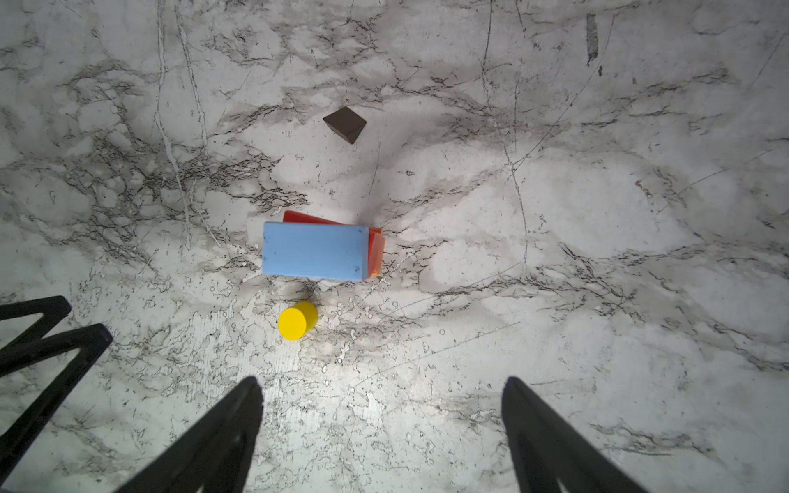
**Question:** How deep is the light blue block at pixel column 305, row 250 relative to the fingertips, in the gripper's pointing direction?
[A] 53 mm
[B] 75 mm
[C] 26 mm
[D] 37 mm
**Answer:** B

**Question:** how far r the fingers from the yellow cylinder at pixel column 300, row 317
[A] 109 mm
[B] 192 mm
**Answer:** B

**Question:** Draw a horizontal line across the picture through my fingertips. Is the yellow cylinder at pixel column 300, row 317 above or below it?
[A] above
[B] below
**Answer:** A

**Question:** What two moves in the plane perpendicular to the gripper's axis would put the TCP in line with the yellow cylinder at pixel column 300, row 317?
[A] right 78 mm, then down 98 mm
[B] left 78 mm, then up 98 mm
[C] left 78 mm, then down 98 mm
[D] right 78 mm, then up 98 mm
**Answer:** C

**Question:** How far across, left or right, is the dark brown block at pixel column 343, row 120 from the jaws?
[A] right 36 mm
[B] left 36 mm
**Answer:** B

